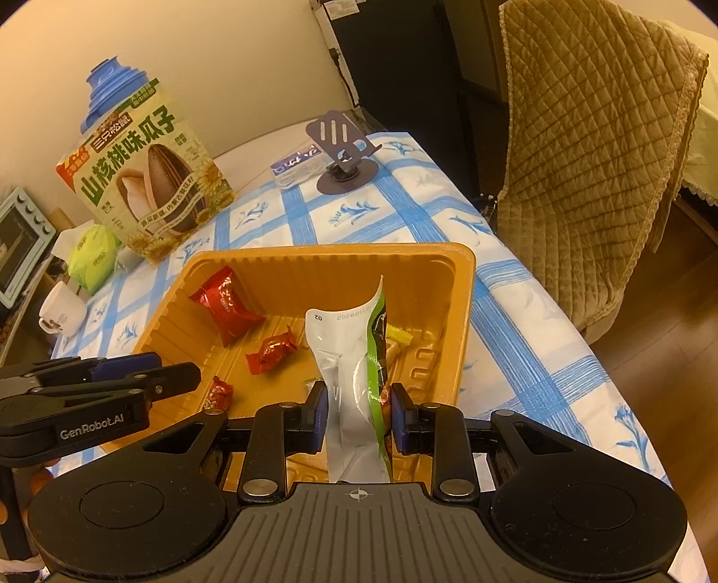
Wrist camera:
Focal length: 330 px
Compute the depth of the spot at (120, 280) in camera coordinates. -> 50.5 cm from the camera.
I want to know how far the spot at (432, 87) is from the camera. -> It's roughly 72.3 cm from the lens.
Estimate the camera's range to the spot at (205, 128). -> Depth: 95.0 cm.
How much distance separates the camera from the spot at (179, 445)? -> 7.6 cm, roughly.
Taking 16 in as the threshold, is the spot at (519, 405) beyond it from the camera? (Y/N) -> N
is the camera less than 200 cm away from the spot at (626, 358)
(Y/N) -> Y
